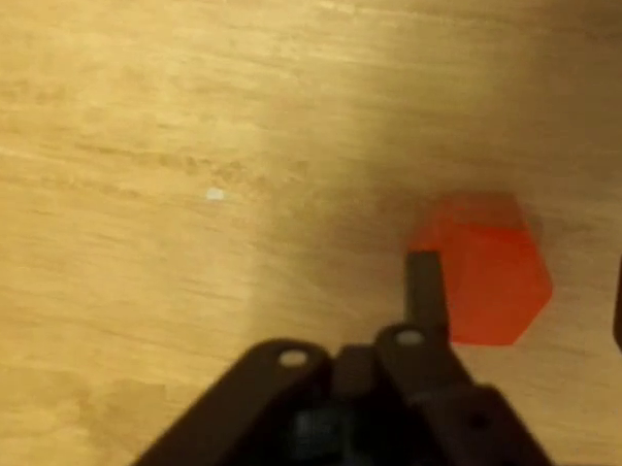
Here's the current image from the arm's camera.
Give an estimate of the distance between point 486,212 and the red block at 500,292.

Roughly 3.9 cm.

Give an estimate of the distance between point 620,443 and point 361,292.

Roughly 10.0 cm.

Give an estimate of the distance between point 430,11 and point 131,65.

Roughly 8.4 cm.

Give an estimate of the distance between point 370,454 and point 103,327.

Roughly 14.9 cm.

